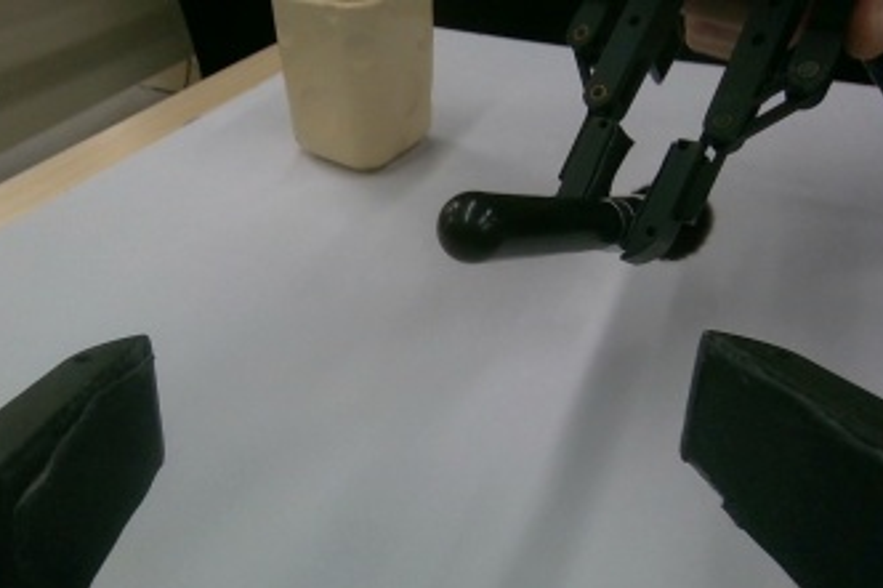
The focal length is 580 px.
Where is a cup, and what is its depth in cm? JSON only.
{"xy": [355, 73], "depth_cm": 34.4}
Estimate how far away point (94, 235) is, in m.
0.365
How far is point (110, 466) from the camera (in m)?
0.077
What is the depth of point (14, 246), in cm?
36.3
